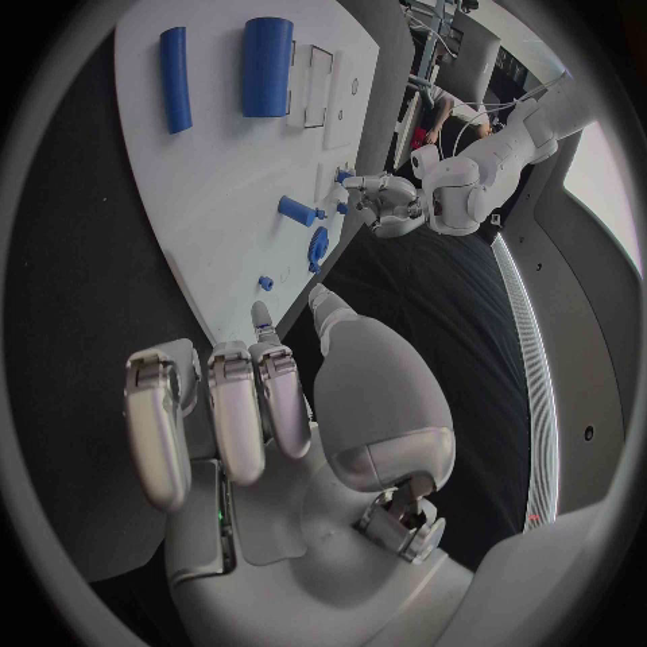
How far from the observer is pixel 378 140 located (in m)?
0.400

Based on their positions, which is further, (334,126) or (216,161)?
(334,126)

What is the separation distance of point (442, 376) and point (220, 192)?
96.4cm

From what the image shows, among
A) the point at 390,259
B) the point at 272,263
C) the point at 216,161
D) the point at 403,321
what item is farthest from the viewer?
the point at 390,259

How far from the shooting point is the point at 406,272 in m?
1.022

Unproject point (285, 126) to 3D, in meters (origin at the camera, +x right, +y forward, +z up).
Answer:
(-0.032, 0.134, 0.154)

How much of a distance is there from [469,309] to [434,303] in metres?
0.323

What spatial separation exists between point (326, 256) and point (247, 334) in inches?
11.17

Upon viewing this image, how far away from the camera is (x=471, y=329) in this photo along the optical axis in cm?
87.7

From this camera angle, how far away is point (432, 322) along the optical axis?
87.2 cm

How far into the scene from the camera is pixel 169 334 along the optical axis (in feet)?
0.433

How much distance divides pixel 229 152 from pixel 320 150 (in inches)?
5.87

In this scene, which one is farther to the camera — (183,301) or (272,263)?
(272,263)

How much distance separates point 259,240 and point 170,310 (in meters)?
0.101

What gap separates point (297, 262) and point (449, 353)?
900 mm

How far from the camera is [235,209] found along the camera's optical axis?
5.09 inches

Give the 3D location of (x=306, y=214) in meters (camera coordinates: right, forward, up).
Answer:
(-0.011, 0.163, 0.084)

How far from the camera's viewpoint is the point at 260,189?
0.145m

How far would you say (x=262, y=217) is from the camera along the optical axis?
16.1 cm

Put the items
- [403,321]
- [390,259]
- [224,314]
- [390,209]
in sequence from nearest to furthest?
[224,314], [390,209], [403,321], [390,259]

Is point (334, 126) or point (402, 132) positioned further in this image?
point (402, 132)

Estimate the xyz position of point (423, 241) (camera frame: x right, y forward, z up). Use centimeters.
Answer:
(83.9, 124.3, 51.9)

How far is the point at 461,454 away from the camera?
1.896 ft
